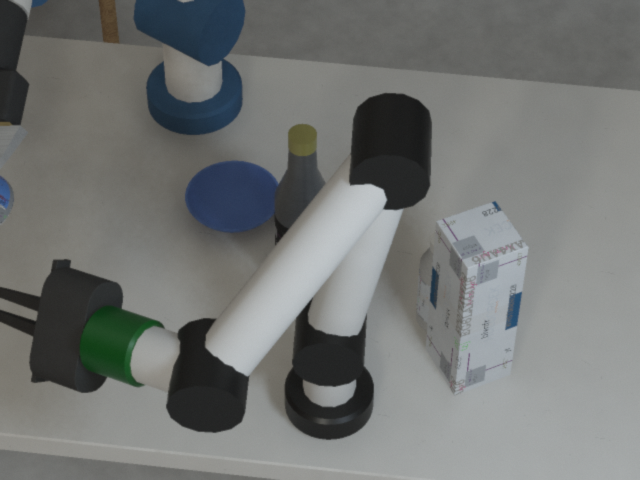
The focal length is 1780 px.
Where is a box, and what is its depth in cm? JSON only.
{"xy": [475, 296], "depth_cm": 177.4}
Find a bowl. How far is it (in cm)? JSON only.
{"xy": [232, 196], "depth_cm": 207.3}
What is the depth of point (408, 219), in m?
2.057
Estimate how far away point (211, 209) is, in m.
2.060
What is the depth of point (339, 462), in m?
1.835
